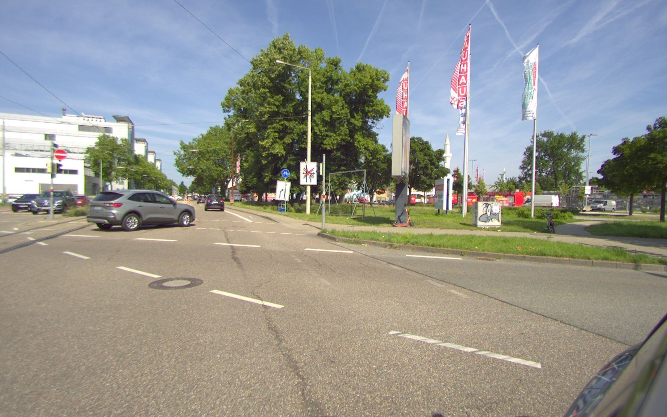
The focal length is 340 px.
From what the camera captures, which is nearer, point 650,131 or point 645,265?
point 645,265

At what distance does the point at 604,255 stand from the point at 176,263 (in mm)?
10504

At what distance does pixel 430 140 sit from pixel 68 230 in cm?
3645

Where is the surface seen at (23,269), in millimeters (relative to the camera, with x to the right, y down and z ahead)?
(-5836, 1200, 6585)

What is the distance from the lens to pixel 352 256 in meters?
8.92

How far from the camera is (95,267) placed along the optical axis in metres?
6.92

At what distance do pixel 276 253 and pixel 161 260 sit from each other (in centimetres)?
279

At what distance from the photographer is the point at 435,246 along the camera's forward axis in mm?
10583

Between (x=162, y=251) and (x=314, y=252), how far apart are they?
3.99m

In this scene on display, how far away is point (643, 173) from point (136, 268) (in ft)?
96.0

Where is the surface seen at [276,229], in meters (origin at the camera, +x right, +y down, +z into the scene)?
(-2.48, 1.12, 16.31)

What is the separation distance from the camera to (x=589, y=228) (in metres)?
17.5

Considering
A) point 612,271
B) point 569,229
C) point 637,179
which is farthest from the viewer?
point 637,179

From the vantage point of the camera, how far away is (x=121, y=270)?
666 cm

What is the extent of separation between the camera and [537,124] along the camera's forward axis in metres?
24.0

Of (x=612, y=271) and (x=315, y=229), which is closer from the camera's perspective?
(x=612, y=271)

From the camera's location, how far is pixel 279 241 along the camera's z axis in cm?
1168

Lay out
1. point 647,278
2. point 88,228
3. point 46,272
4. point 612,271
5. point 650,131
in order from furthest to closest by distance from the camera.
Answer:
point 650,131 > point 88,228 > point 612,271 > point 647,278 > point 46,272

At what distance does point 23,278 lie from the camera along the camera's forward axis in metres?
5.91

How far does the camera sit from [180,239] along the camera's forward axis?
37.3 ft

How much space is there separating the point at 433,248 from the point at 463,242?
935 millimetres

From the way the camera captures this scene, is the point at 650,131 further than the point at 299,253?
Yes

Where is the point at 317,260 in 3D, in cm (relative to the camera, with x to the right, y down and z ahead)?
(-28, 129, 833)
